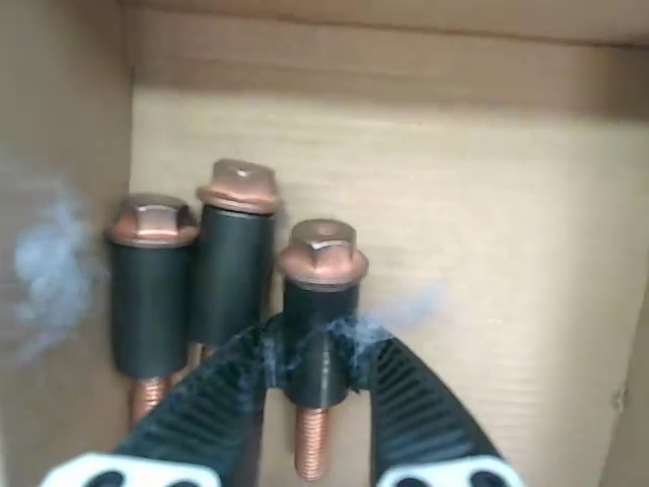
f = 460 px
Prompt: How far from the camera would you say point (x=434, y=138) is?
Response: About 12.0 cm

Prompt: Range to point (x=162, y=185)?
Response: About 12.2 cm

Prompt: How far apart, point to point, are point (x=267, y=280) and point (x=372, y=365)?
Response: About 3.4 cm

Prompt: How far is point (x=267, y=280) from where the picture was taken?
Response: About 11.8 cm

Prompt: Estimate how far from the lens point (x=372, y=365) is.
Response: About 10.7 cm

